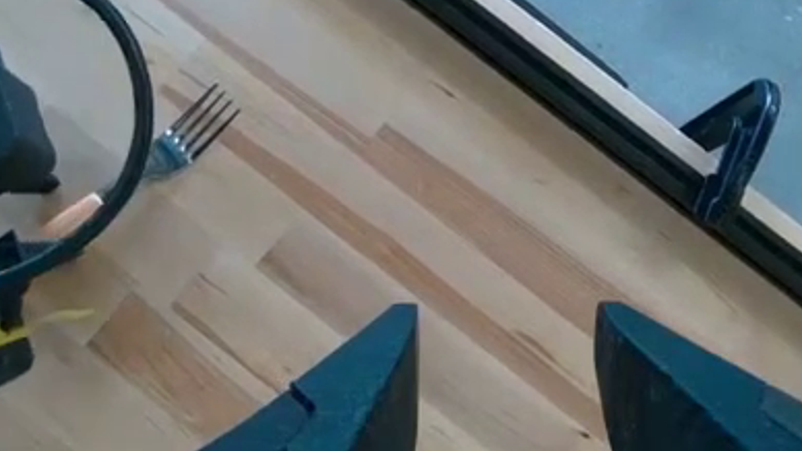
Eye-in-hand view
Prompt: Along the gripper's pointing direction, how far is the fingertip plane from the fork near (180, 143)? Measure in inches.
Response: 11.3 in.

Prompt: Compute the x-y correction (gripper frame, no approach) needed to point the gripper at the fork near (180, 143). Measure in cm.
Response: 17.1 cm to the left, 4.4 cm down.

